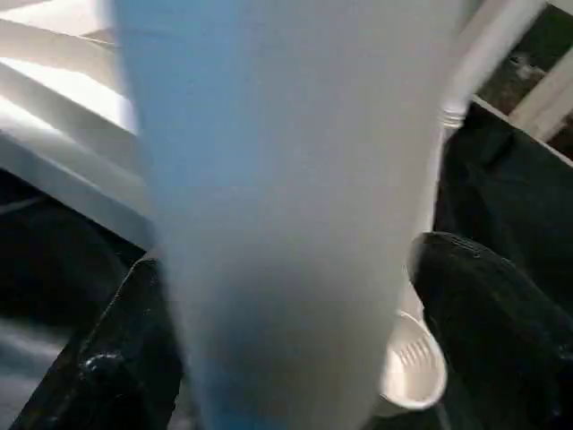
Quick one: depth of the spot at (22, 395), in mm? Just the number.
186
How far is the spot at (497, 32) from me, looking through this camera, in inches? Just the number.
14.1
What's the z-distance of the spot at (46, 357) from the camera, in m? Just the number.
0.200
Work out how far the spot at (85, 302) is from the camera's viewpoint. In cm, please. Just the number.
22.8
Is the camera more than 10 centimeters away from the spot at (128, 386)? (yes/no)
No.
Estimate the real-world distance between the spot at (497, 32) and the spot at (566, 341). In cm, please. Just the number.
40.8
